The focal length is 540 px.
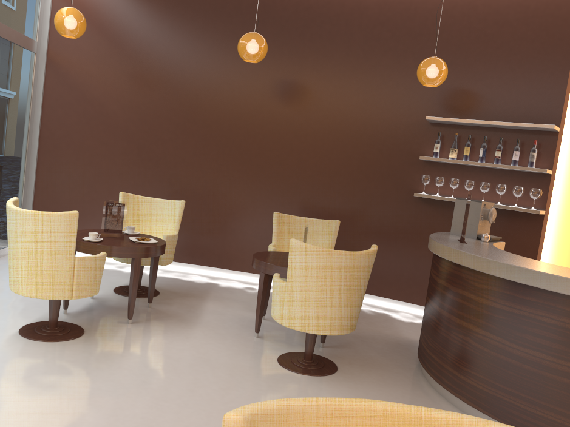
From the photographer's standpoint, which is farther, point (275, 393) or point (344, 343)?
point (344, 343)

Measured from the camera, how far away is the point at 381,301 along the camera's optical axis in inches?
262

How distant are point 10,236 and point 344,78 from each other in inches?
166

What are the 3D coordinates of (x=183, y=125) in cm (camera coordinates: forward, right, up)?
(683, -129, 112)

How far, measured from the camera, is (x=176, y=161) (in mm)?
6869

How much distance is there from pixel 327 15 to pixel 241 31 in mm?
1081

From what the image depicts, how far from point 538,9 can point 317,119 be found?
266cm

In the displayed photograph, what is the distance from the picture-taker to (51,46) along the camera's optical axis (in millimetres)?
6720

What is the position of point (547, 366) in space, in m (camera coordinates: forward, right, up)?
(3.26, 1.57, -0.92)

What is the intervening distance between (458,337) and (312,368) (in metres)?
1.10

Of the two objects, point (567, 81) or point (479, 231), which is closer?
point (479, 231)

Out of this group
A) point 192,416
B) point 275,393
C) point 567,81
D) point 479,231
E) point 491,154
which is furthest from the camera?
point 491,154

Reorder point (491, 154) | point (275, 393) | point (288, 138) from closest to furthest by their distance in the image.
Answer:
point (275, 393) < point (491, 154) < point (288, 138)

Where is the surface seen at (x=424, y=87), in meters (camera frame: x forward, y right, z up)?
(6.28, 1.62, 1.47)

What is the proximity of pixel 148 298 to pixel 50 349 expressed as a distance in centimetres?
140

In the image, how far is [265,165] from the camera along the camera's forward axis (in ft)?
22.3

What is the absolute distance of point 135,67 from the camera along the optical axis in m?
6.77

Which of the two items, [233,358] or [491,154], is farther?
[491,154]

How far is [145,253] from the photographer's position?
4.61 metres

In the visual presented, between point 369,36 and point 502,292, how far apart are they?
3983 millimetres

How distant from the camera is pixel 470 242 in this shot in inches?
174

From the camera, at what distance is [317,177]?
6703 millimetres

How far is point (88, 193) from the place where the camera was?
6905 mm
